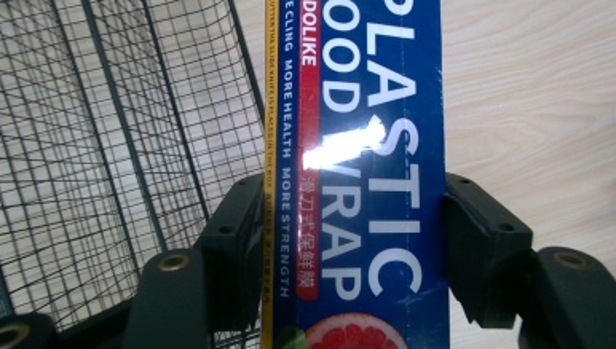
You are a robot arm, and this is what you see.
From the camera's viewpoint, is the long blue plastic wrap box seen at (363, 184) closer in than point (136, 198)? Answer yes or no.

Yes

